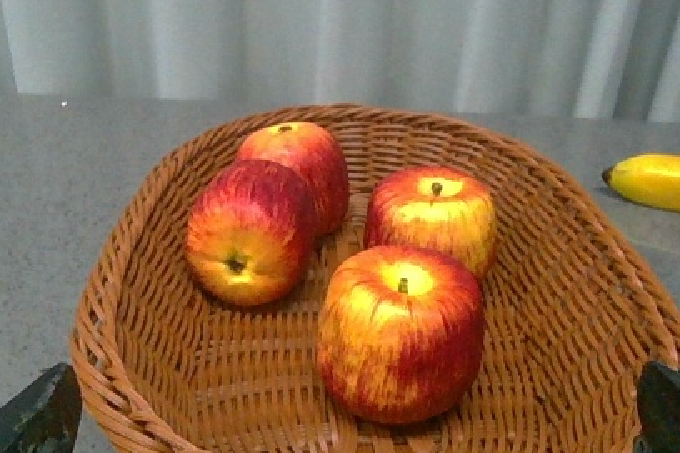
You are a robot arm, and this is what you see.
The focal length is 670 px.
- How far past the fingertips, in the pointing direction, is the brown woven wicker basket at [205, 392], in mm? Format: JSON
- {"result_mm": 143}
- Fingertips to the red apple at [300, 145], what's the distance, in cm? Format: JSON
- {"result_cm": 28.5}
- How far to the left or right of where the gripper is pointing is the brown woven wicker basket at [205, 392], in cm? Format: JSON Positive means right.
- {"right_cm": -4.5}
